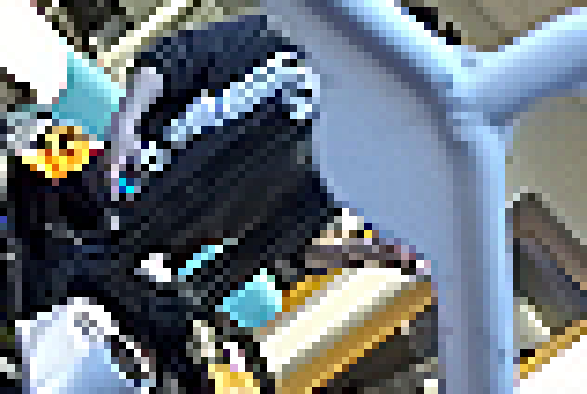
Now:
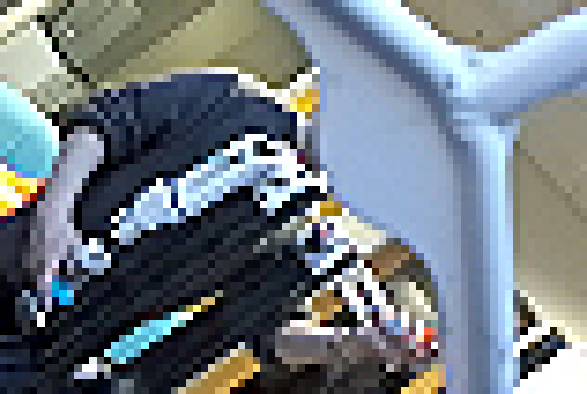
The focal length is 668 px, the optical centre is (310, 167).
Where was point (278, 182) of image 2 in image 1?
[305, 93]
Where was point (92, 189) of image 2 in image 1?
[154, 114]
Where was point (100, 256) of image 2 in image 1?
[157, 157]
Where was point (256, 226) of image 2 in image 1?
[287, 137]
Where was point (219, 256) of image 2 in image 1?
[257, 160]
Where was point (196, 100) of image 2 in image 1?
[235, 35]
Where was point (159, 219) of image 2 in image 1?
[205, 127]
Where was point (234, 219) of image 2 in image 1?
[270, 130]
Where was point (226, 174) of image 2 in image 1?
[260, 87]
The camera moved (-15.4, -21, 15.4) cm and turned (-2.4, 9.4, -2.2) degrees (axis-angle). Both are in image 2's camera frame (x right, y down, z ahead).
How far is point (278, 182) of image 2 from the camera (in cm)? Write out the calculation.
In image 1: (305, 93)
Lens distortion: small
With the camera's turn undone = (305, 93) rotated by (2.4, -9.4, 2.2) degrees = (197, 61)
Disparity in y = 61 − 182 = -121 px
Pixels from centre = 61 − 167 = -106 px
Depth = (focal length × move down − pixels from centre × move ahead) ÷ disparity = (668 × (-21) − (-106) × 15.4) ÷ (-121) = (-14028 − (-1632.4)) ÷ (-121) = -12395.6 ÷ (-121) = 102.4 cm
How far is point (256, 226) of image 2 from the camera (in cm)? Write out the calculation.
In image 1: (287, 137)
Lens distortion: small
With the camera's turn undone = (287, 137) rotated by (2.4, -9.4, 2.2) degrees = (177, 105)
Disparity in y = 105 − 226 = -121 px
Pixels from centre = 105 − 167 = -62 px
Depth = (focal length × move down − pixels from centre × move ahead) ÷ disparity = (668 × (-21) − (-62) × 15.4) ÷ (-121) = (-14028 − (-954.8)) ÷ (-121) = -13073.2 ÷ (-121) = 108.0 cm
